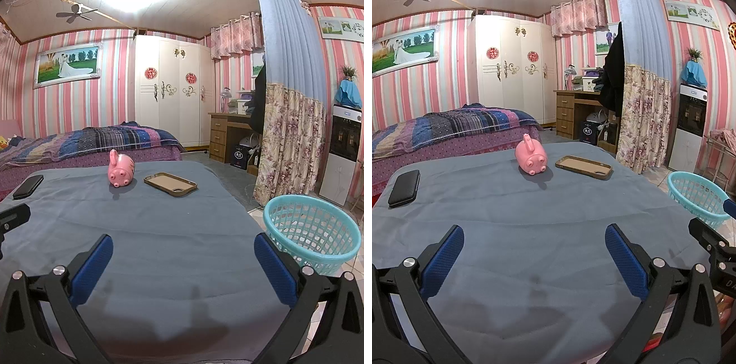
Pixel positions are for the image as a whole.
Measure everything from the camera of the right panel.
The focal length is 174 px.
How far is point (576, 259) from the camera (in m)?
0.215
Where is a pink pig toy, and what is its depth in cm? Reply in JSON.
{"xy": [531, 157], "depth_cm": 40.9}
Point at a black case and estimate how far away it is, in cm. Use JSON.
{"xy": [404, 188], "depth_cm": 35.6}
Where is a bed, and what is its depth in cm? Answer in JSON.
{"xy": [427, 134], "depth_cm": 102.6}
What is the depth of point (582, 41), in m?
2.191
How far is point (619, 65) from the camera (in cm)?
129.8
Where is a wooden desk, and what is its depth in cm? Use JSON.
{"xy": [576, 112], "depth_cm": 231.9}
